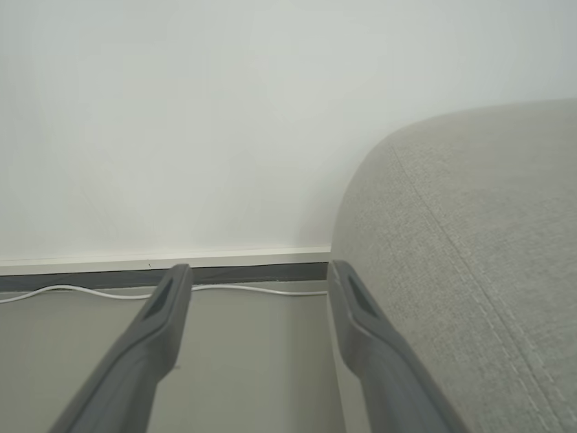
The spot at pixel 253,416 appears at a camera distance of 42.4 centimetres.
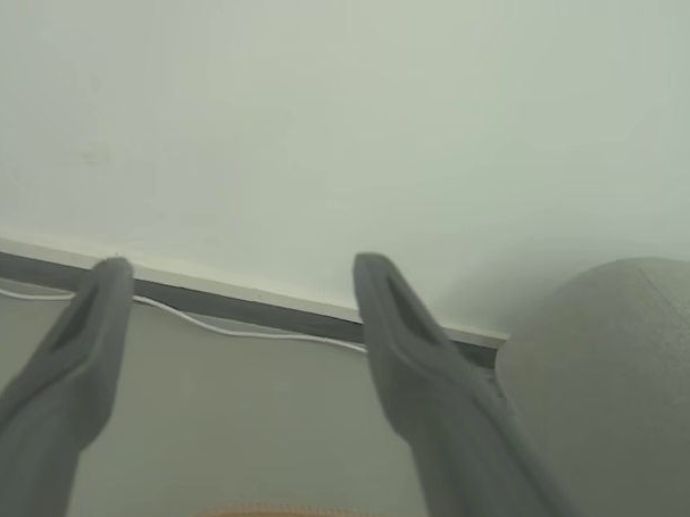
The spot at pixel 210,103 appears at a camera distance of 60.5 centimetres.
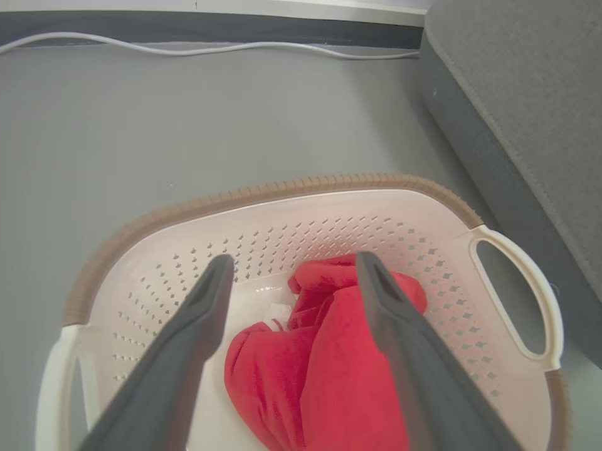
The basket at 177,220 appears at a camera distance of 18.9 centimetres.
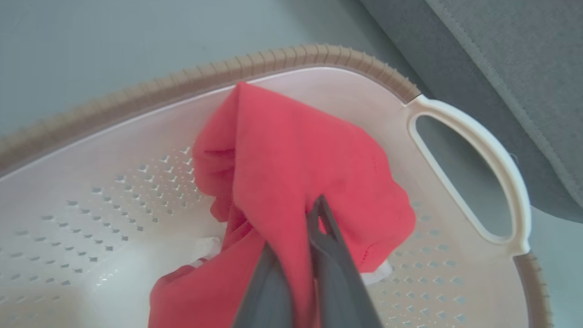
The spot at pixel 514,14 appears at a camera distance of 21.5 centimetres.
